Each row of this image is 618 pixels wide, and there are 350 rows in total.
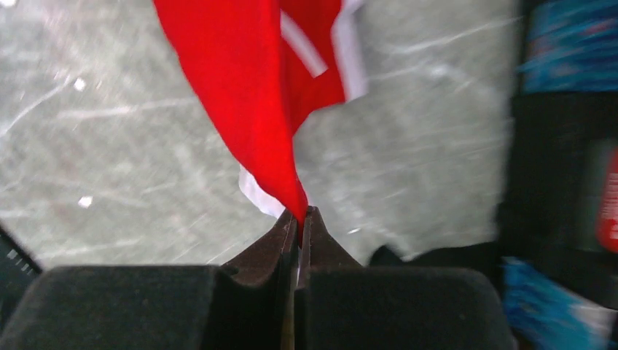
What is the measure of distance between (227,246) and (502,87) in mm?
331

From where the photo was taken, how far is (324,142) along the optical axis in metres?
0.315

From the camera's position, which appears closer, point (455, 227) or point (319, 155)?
point (319, 155)

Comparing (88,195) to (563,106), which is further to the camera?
(88,195)

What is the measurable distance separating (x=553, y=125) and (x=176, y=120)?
328 millimetres

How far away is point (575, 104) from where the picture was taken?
236 millimetres

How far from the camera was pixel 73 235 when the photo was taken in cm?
30.0

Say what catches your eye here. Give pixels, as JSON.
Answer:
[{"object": "underwear", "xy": [240, 95]}]

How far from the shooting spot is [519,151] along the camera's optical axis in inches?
12.91

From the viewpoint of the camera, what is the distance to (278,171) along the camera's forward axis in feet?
0.430

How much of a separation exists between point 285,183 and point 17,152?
29.2cm

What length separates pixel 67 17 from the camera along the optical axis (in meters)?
0.258

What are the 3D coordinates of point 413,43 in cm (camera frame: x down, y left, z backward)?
(-12.6, -9.6, -30.5)

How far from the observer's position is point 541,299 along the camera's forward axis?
0.268 meters

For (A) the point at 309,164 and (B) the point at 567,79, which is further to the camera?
(A) the point at 309,164

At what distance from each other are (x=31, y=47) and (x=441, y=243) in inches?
17.16

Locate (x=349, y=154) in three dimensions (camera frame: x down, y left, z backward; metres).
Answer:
(-0.019, -0.035, -0.322)

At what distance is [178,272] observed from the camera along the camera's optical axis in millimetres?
33
